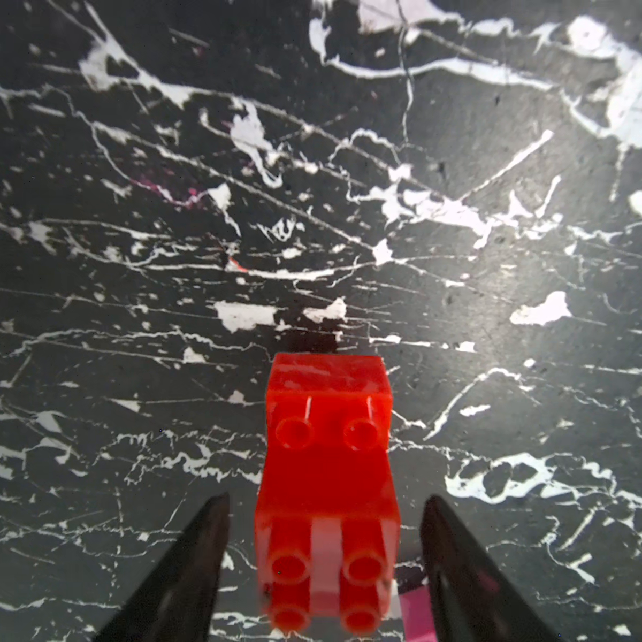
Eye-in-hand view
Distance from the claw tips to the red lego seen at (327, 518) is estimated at 20 mm.
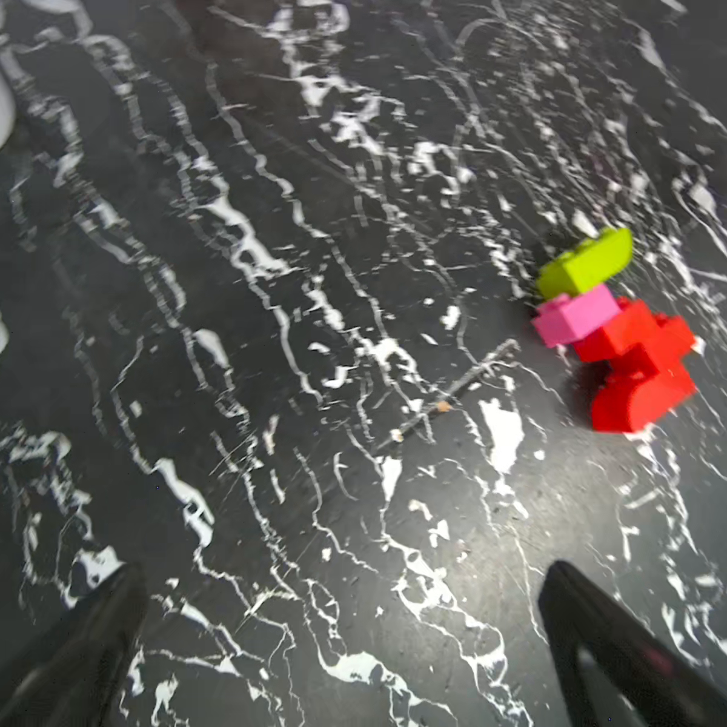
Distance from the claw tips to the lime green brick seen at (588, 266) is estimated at 220 mm.
